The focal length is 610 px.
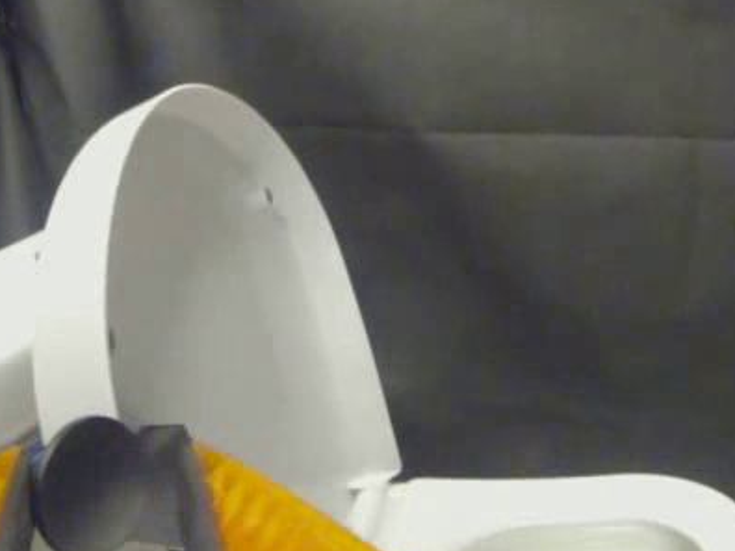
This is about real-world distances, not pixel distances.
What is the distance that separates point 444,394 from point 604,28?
53.3 cm

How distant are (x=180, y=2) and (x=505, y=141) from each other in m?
0.426

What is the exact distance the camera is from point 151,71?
0.673 m

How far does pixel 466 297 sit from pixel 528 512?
0.313 meters

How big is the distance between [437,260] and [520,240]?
105 mm

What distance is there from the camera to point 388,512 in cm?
52.9

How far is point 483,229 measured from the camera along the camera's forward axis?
70.2 cm

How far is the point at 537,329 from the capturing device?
733 millimetres

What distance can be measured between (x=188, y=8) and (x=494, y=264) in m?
0.503

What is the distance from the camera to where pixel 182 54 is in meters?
0.668

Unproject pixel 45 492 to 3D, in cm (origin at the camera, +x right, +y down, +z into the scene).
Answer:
(-6.5, 5.7, 11.3)

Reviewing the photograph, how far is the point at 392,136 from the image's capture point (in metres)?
0.682

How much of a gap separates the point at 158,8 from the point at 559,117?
49.5cm

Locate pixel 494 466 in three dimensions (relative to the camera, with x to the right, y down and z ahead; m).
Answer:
(0.202, 0.301, 0.822)

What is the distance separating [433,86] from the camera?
649 mm

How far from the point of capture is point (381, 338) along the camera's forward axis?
2.574 ft

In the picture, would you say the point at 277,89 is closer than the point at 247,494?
No

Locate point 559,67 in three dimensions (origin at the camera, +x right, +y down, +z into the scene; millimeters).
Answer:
(230, -240, 613)

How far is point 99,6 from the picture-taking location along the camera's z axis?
2.012 ft
